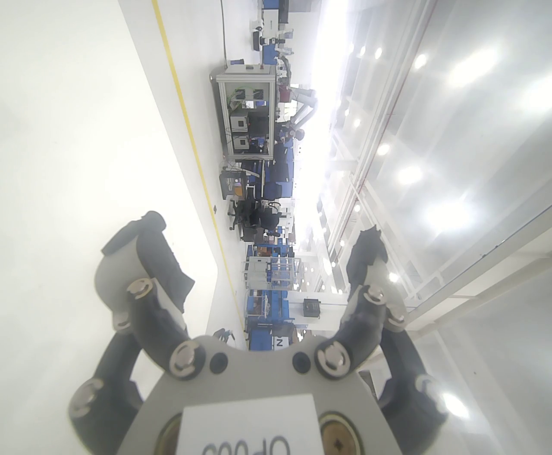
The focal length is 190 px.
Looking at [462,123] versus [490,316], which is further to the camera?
[490,316]

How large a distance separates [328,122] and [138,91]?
6.789 m

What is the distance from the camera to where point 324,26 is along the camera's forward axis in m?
4.837

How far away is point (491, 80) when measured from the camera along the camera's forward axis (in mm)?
2792

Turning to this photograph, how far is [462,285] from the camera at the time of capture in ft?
11.823

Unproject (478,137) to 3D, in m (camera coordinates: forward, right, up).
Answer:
(3.016, 3.340, 1.395)

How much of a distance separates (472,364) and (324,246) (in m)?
4.404

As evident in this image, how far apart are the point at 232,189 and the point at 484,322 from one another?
547.6cm

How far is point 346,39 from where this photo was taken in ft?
16.476

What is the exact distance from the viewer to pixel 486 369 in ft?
11.423

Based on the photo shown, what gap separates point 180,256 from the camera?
57.8cm

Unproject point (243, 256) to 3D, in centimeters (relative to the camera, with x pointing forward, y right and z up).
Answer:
(583.5, -65.4, -93.1)

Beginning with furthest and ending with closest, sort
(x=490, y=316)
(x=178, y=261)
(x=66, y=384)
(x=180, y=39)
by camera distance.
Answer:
(x=490, y=316), (x=180, y=39), (x=178, y=261), (x=66, y=384)

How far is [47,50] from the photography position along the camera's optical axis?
22.5 cm

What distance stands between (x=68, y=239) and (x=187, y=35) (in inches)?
107.46

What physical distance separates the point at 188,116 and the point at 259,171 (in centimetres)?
183.9

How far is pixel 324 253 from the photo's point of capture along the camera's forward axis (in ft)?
23.661

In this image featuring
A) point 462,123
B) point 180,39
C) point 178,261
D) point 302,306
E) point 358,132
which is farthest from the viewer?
point 302,306

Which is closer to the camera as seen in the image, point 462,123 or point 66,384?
point 66,384

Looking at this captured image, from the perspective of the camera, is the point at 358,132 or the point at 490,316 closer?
the point at 490,316

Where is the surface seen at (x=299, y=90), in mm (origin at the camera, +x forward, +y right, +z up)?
(3569, 635, 2523)

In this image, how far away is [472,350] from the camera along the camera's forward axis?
3.797 metres

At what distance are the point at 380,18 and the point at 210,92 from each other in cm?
499.5
